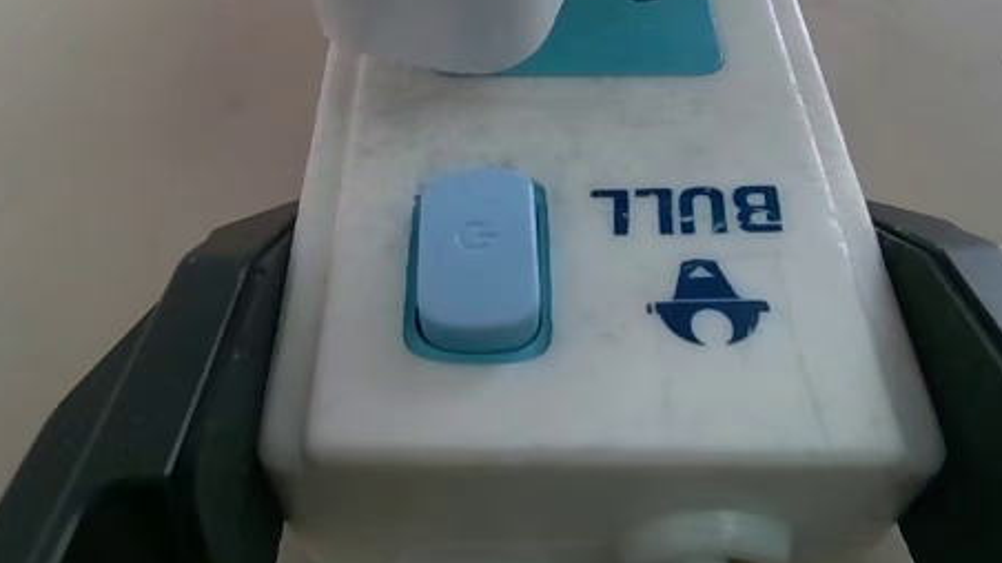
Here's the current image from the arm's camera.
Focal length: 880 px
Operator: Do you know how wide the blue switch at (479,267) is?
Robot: 1.2 centimeters
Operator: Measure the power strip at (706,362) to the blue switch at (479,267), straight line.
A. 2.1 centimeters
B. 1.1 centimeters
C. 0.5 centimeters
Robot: A
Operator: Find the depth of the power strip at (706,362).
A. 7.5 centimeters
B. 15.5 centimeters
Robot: A
